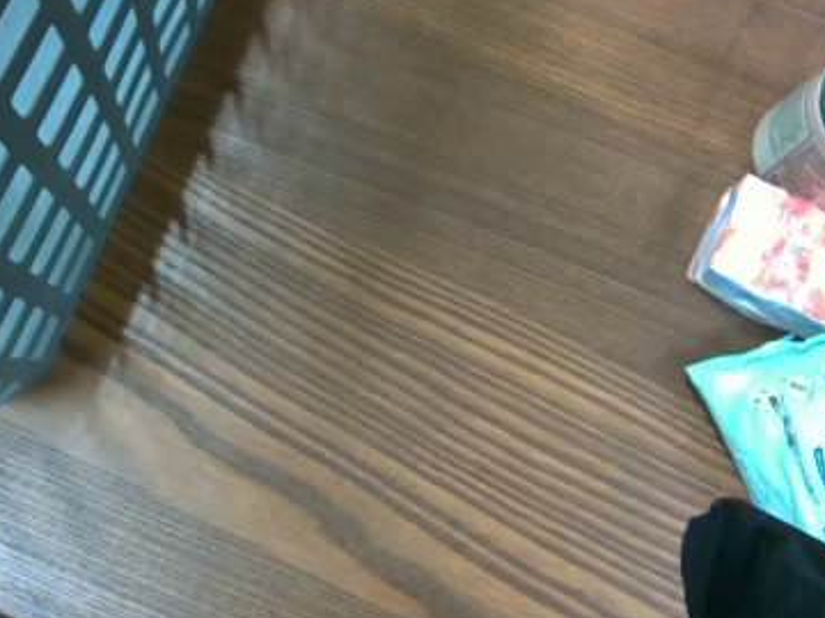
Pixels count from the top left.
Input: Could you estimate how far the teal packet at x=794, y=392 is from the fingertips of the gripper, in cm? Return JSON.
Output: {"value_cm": 31}
